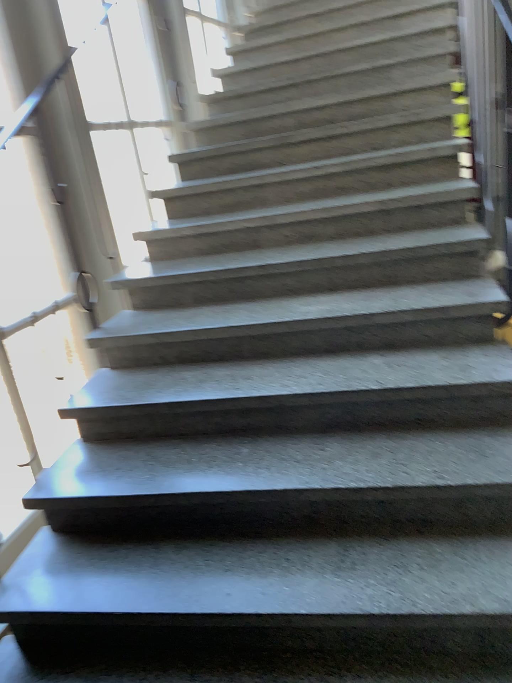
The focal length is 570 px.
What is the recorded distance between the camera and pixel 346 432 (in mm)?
1896

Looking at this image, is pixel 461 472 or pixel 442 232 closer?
pixel 461 472

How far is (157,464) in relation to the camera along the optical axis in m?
1.90

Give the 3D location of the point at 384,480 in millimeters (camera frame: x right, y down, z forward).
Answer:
(367, 415, 1616)

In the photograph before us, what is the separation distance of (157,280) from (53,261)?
76 centimetres

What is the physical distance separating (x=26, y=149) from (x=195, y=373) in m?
1.56

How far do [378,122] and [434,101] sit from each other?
327 millimetres

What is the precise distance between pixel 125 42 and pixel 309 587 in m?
3.70

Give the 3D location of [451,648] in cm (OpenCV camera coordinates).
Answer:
(49, 78, 141)

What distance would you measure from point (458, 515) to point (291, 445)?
1.80 feet

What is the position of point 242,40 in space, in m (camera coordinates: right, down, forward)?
(-0.09, -2.13, 4.12)

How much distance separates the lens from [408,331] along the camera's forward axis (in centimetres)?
206

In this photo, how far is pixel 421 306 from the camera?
6.64 ft

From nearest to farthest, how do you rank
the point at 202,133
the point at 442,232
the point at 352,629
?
the point at 352,629
the point at 442,232
the point at 202,133

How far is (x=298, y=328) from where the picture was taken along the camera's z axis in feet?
7.05

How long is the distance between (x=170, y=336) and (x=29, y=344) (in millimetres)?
772

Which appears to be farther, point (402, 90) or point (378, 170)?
point (402, 90)

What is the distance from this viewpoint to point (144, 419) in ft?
6.68

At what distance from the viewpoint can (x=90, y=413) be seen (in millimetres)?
2076

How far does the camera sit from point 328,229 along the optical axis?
101 inches

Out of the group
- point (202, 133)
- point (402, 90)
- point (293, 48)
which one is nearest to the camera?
point (402, 90)

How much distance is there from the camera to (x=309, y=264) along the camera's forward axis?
237 cm

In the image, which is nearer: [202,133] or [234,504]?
[234,504]
